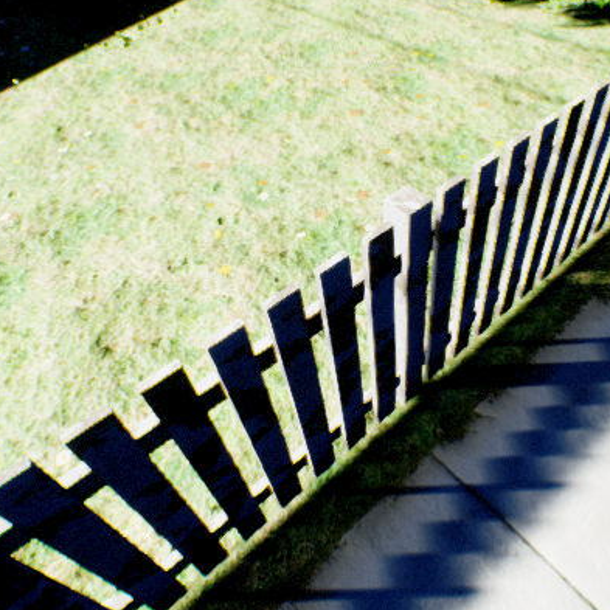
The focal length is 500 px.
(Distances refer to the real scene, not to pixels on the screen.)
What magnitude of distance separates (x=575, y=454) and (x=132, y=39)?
6.94m

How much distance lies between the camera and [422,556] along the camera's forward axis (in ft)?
6.86

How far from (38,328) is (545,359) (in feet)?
10.00

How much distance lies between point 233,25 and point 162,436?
643cm

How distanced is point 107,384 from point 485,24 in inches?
224

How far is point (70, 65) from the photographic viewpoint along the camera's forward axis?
6.11 m

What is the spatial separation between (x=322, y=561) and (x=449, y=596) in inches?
20.0

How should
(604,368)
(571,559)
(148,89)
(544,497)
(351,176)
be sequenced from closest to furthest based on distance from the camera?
(571,559), (544,497), (604,368), (351,176), (148,89)

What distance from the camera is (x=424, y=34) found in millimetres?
5545

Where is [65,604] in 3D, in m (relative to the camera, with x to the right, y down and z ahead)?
(-0.71, 0.89, 1.67)

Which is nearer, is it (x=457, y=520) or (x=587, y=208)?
(x=457, y=520)

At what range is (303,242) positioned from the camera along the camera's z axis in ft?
11.5

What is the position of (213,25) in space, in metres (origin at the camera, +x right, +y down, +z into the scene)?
(-1.23, -3.82, 6.50)

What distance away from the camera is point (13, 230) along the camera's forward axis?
13.2 ft

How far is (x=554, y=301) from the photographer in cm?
275

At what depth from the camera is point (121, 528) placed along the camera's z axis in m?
2.46

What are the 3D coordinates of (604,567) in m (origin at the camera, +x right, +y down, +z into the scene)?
(1.17, 1.00, 1.96)

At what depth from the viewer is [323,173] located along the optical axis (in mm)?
4008

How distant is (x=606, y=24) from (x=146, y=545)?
6.62m

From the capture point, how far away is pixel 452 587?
79.1 inches

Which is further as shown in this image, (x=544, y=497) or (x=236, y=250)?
(x=236, y=250)

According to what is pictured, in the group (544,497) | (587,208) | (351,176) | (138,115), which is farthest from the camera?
(138,115)

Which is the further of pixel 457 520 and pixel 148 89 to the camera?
pixel 148 89
